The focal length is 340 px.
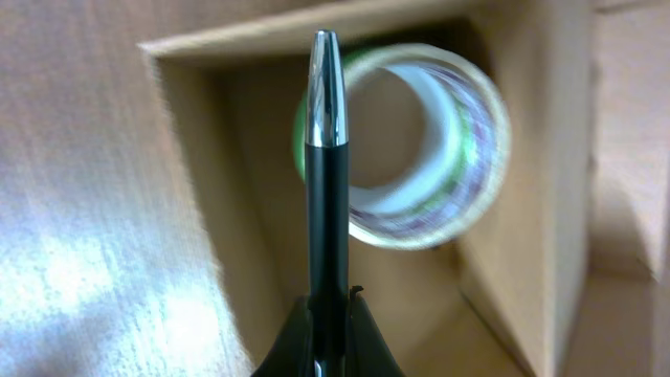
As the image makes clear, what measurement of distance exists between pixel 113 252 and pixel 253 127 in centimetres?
13.3

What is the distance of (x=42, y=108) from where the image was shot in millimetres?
206

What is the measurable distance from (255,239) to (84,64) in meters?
0.147

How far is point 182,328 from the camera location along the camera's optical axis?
0.833 ft

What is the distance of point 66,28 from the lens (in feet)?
0.643

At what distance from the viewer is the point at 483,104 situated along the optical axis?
147 mm

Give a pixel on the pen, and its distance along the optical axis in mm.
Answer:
[326, 178], 74 mm

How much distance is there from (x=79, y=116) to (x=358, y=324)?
0.734 feet

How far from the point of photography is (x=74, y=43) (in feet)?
0.651

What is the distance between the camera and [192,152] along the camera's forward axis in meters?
0.150

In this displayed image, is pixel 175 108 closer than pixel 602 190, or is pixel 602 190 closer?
pixel 175 108

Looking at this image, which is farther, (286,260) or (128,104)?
(286,260)

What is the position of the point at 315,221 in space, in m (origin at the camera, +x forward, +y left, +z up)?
(0.078, 0.004, -0.008)

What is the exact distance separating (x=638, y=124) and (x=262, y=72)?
231 millimetres

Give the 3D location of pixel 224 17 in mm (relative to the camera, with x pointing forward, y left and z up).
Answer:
(201, 64, 101)

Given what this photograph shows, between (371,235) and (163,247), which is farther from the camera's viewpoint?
(163,247)

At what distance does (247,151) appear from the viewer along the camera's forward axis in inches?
8.65

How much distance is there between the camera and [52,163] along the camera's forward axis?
0.215 m
